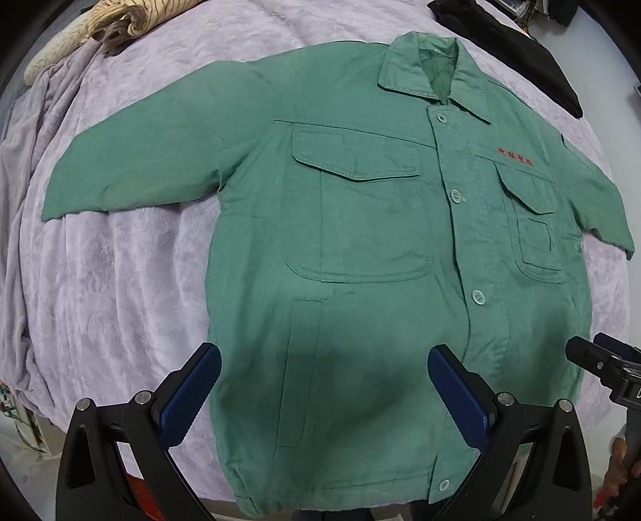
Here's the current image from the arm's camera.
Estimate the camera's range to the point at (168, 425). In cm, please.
Looks like 5.8 cm.
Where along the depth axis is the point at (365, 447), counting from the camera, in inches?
I'd say 6.4 in.
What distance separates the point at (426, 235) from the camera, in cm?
The point at (426, 235) sits about 20.1 cm away.
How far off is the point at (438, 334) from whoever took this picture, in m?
0.178 m or so.
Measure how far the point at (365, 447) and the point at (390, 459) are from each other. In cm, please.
That's roughly 2.8 cm.
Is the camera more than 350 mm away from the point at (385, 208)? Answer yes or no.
No
